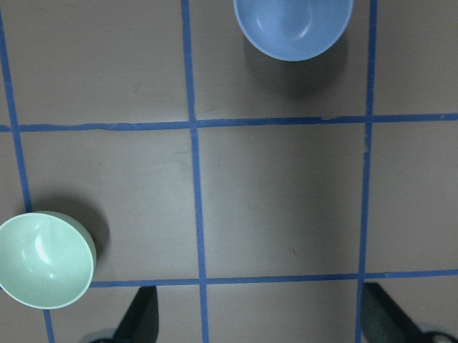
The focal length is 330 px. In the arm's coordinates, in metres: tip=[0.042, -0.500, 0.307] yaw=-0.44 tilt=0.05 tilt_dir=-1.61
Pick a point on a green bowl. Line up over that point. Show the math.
Green bowl: pixel (48, 257)
Going straight down, the gripper lands at: (236, 177)
Gap right in the image ≈ -0.272 m
Gap up in the image ≈ -0.108 m
Image right, in the arm's axes = (cos(yaw), sin(yaw)) = (cos(-0.44), sin(-0.44)) = (0.905, -0.426)
Image up, in the arm's axes = (-sin(yaw), cos(yaw)) = (0.426, 0.905)
Move = gap right × image right + gap up × image up = -0.272 × (0.905, -0.426) + (-0.108) × (0.426, 0.905) = (-0.292, 0.018) m
Target = tip + move = (0.042, -0.500) + (-0.292, 0.018) = (-0.250, -0.482) m
Distance to move = √((-0.292)² + 0.018²) = 0.293 m
Lined up before moving (within 0.02 m)? 0.293 ≥ 0.02, so no
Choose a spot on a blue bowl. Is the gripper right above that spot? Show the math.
Blue bowl: pixel (291, 30)
Going straight down, the gripper lands at: (236, 177)
Gap right in the image ≈ 0.074 m
Gap up in the image ≈ 0.192 m
Image right, in the arm's axes = (cos(yaw), sin(yaw)) = (cos(-0.44), sin(-0.44)) = (0.905, -0.426)
Image up, in the arm's axes = (-sin(yaw), cos(yaw)) = (0.426, 0.905)
Move = gap right × image right + gap up × image up = 0.074 × (0.905, -0.426) + 0.192 × (0.426, 0.905) = (0.149, 0.142) m
Target = tip + move = (0.042, -0.500) + (0.149, 0.142) = (0.191, -0.358) m
Distance to move = √(0.149² + 0.142²) = 0.206 m
Lined up (within 0.02 m)? 0.206 ≥ 0.02, so no
